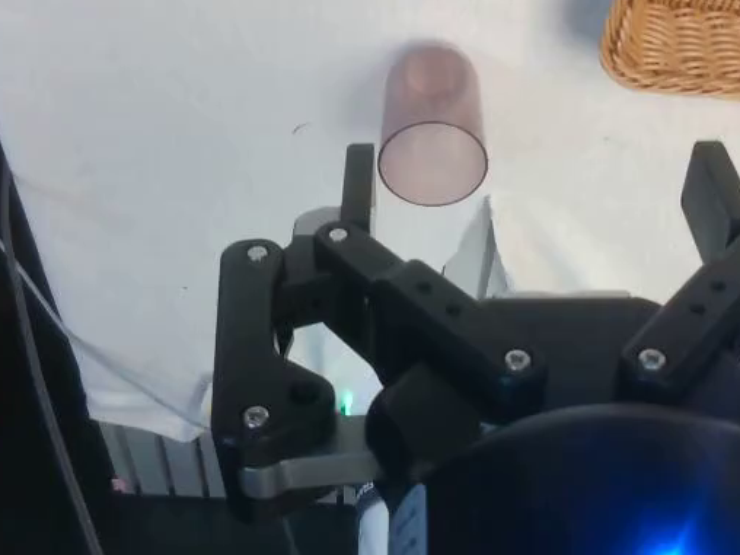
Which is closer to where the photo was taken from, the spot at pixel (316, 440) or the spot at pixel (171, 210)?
the spot at pixel (316, 440)

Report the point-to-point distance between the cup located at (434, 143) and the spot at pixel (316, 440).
41 cm

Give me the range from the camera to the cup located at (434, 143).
54 cm

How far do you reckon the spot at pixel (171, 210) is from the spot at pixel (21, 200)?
12 cm

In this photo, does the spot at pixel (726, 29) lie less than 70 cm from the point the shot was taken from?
yes

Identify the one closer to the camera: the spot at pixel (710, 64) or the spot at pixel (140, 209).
the spot at pixel (710, 64)

